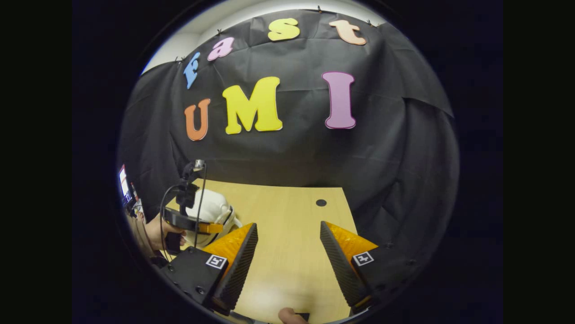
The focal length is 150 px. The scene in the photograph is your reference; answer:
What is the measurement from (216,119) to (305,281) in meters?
0.97

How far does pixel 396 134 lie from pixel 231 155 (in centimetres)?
95.0

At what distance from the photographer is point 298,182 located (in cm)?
83.9

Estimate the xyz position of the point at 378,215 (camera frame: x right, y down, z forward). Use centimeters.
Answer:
(68.8, 33.6, 90.3)

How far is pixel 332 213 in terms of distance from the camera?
2.131 ft

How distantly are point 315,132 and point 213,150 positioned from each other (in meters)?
0.62

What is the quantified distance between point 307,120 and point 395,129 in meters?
0.49

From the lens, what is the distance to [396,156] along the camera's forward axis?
2.197 feet

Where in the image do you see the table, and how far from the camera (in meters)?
[292, 211], 0.684 meters

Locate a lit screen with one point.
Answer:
[123, 182]

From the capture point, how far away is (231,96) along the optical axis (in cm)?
64.7

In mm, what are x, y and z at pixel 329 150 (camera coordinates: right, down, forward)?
(227, -143, 718)

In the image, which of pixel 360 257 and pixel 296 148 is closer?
pixel 360 257

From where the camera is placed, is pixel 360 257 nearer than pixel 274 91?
Yes

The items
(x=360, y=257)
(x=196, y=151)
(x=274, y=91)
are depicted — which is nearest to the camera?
(x=360, y=257)

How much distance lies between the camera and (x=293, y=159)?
76.8cm

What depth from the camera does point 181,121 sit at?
2.441 feet

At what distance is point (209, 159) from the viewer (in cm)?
85.7

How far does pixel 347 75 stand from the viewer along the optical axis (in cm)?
50.5
